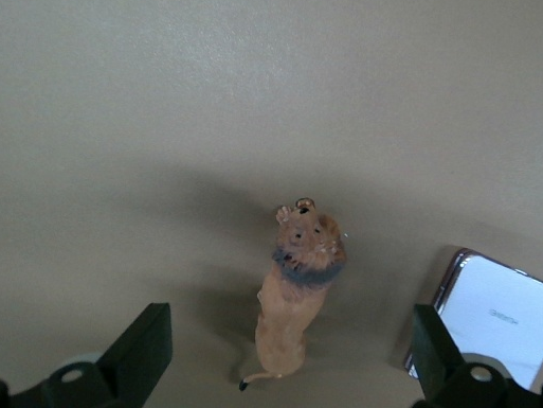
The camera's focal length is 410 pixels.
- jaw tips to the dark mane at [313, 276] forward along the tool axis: 18 mm.
